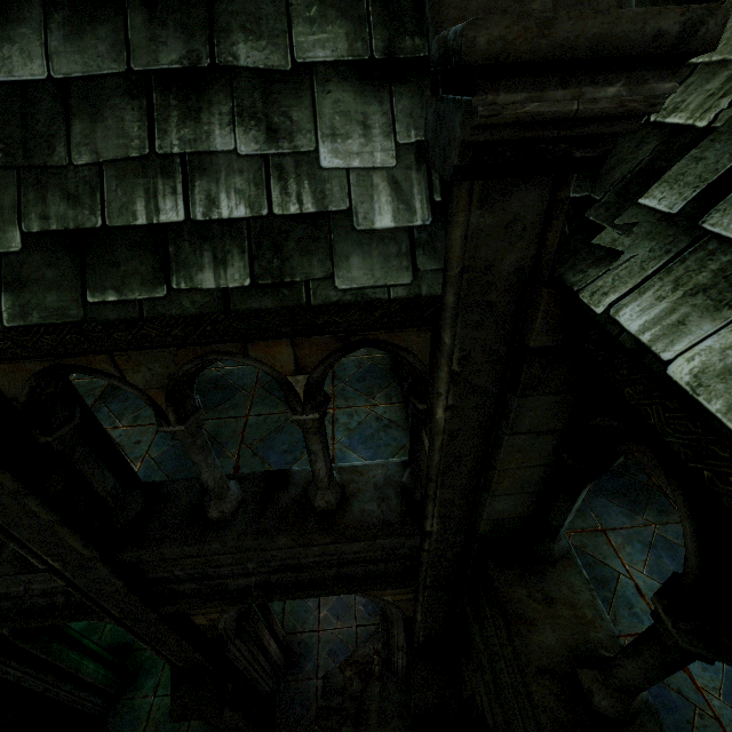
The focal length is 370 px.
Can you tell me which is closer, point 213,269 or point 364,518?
point 213,269

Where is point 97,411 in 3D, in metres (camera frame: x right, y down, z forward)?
(-4.48, 0.75, 6.11)

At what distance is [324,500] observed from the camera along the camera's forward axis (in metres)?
3.38

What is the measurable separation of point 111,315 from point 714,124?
110 inches

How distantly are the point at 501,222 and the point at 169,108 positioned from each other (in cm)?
172

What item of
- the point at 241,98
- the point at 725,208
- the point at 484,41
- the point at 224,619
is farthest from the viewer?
the point at 224,619

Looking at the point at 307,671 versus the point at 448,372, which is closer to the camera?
the point at 448,372

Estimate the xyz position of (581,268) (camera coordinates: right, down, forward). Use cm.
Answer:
(97, -44, 165)

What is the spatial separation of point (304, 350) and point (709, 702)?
4.24 metres

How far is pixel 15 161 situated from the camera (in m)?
1.80

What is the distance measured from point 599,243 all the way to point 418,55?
1.33m

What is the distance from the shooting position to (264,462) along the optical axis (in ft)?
16.7

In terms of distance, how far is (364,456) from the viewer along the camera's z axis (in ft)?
16.7

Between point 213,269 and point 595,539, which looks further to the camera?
point 595,539

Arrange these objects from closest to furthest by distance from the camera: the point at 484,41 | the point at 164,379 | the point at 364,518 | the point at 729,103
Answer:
the point at 484,41 < the point at 729,103 < the point at 164,379 < the point at 364,518

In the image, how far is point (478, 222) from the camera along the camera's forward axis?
159cm

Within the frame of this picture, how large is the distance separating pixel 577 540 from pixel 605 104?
13.9 ft

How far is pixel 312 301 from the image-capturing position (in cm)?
181

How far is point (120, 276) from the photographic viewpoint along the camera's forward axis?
1.79 metres

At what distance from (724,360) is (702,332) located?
122 millimetres

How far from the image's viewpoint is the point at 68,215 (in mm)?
1792

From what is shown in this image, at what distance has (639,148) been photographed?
5.77 ft

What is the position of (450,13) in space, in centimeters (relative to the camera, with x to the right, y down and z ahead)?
(28, -118, 122)
